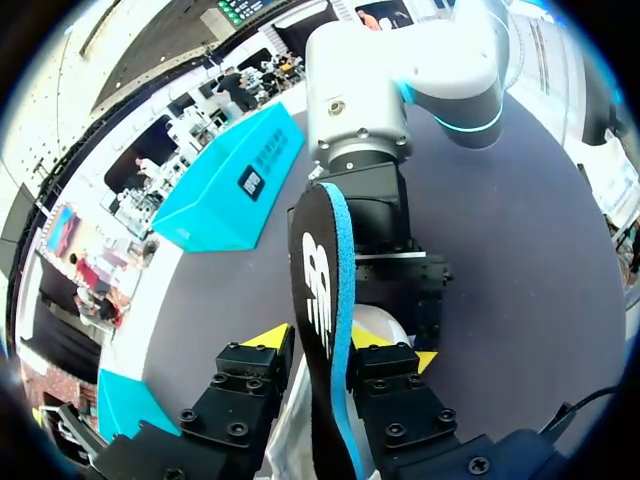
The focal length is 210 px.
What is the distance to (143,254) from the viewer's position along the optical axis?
3228 millimetres

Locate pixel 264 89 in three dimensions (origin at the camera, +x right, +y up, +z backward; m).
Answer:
(-1.617, 4.658, -4.947)

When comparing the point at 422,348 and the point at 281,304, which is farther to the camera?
the point at 281,304

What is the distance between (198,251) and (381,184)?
0.492m

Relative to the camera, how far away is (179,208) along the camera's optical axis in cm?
49.8

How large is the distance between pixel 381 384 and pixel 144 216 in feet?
17.660

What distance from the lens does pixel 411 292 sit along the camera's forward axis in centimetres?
14.3

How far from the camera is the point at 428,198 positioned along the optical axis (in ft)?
0.873

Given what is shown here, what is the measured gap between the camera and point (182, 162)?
3.712 m

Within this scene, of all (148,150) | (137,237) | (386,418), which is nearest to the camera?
(386,418)

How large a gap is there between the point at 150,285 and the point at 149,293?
0.583ft

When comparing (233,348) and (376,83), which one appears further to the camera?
(376,83)

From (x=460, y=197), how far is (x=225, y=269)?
16.71 inches

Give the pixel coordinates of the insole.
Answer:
[322,290]

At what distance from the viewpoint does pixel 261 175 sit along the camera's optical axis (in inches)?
15.54

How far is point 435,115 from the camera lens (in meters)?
0.170

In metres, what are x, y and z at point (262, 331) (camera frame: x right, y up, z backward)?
(-0.078, -0.122, -0.273)

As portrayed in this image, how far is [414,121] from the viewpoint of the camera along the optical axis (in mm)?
382
